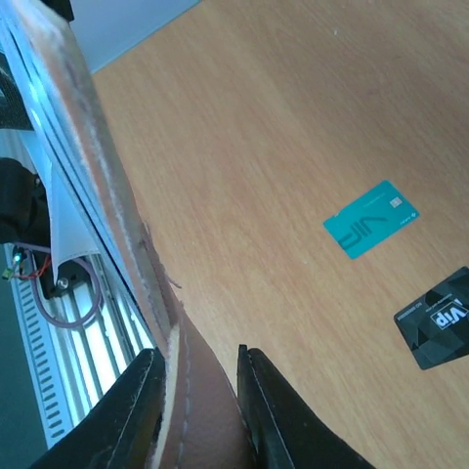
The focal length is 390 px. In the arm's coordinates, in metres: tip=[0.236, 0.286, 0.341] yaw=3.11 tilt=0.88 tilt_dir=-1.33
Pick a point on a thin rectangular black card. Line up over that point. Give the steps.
Thin rectangular black card: at (453, 321)
Where the gripper would land: (201, 367)
Gap right in the picture ~ 0.142 m
Gap up in the picture ~ 0.052 m
Picture right, in the arm's axes = (cos(yaw), sin(yaw)) = (cos(3.11), sin(3.11)) = (-1.000, 0.032)
Picture up, in the arm's axes = (-sin(yaw), cos(yaw)) = (-0.032, -1.000)
Move = gap right * picture right + gap up * picture up = 0.142 * (-1.000, 0.032) + 0.052 * (-0.032, -1.000) = (-0.144, -0.047) m
New position = tip + move = (0.236, 0.286) + (-0.144, -0.047) = (0.092, 0.239) m
Length of the move = sqrt((-0.144)**2 + (-0.047)**2) = 0.151 m
Lined up to begin with (within 0.02 m)? 0.151 >= 0.02, so no
